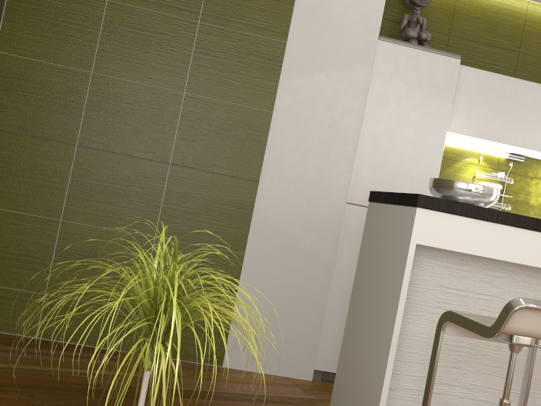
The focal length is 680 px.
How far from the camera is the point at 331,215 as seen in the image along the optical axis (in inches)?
158

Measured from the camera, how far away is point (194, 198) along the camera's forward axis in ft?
12.8

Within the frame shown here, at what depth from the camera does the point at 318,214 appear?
4.01 meters

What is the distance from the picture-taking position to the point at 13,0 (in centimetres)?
371

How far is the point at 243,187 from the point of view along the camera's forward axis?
12.9ft

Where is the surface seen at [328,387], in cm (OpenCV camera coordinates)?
(33, 106, 396)

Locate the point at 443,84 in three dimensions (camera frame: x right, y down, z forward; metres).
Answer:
(1.05, -0.72, 4.10)

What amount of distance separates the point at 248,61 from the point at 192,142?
57cm

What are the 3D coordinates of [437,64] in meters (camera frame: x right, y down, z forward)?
(1.01, -0.84, 4.09)

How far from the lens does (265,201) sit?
156 inches

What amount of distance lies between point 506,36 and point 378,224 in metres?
2.27

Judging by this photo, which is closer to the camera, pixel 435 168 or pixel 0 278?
pixel 0 278

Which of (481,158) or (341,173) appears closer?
(341,173)

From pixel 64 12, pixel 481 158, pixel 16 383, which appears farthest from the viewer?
pixel 481 158

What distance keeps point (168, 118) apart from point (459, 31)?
6.95 feet

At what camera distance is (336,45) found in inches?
157

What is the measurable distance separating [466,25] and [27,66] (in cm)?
285

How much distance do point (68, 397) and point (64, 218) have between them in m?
1.15

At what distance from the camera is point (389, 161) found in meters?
4.07

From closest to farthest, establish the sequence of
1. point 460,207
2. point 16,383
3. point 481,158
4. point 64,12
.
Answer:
point 460,207 < point 16,383 < point 64,12 < point 481,158

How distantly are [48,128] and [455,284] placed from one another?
2307 mm

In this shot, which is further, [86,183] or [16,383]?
[86,183]

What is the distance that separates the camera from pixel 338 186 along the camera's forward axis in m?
4.02
